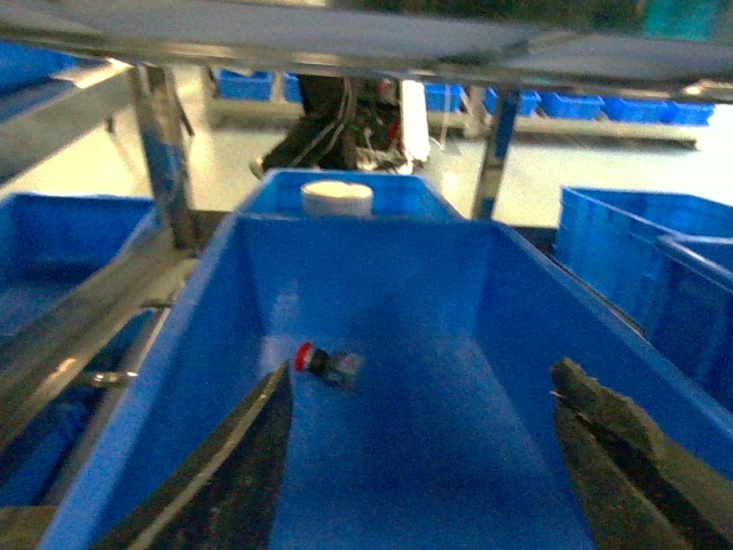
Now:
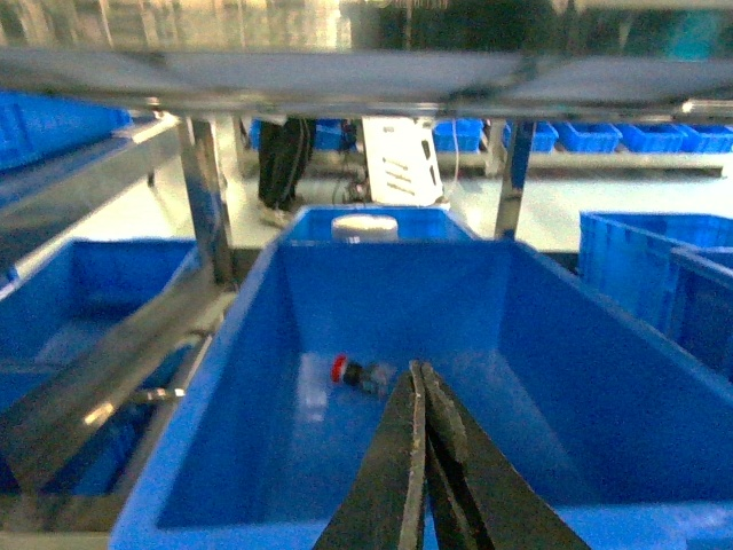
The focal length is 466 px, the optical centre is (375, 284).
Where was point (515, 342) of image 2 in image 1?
[492, 330]
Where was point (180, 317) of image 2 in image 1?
[134, 287]
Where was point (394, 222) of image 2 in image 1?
[369, 190]
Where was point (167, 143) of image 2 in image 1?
[117, 91]
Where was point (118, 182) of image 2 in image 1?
[56, 134]
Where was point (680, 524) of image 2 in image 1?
out of view
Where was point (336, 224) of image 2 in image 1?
[306, 189]
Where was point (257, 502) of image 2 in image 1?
hidden
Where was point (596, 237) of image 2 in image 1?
[576, 214]
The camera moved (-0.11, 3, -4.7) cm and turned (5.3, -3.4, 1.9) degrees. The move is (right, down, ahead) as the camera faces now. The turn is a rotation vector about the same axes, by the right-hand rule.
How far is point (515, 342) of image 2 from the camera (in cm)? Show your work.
Same point in image 1: (492, 330)
Lens distortion: small
Corrected for the turn = (492, 330) rotated by (-5.3, 3.4, -1.9) degrees = (526, 371)
Disparity in y = 371 - 342 = 29 px
Pixels from centre = 371 - 284 = 87 px
Depth = (focal length · move down - pixels from centre · move ahead) / disparity = (466 · 3 - 87 · (-4.7)) / 29 = (1398 - (-408.9)) / 29 = 1806.9 / 29 = 62.3 cm
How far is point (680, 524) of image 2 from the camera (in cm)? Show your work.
Same point in image 1: out of view, so can't triangulate
Depth ≈ 19.8 cm
